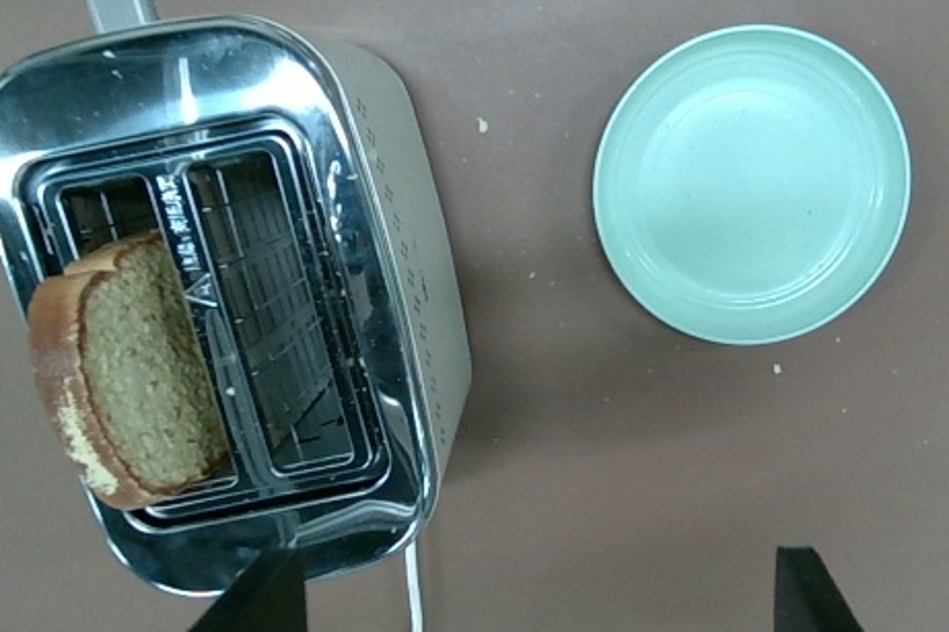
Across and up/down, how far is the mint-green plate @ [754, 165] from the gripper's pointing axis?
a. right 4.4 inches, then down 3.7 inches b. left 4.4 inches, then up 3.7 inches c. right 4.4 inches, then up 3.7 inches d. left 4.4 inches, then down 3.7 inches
c. right 4.4 inches, then up 3.7 inches
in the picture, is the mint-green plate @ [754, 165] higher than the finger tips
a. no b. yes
b. yes
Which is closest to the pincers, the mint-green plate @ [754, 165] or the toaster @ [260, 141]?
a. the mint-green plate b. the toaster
b. the toaster
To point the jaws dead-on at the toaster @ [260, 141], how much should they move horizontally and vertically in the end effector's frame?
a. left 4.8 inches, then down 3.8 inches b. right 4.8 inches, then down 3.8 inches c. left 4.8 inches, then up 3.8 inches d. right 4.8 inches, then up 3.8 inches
c. left 4.8 inches, then up 3.8 inches
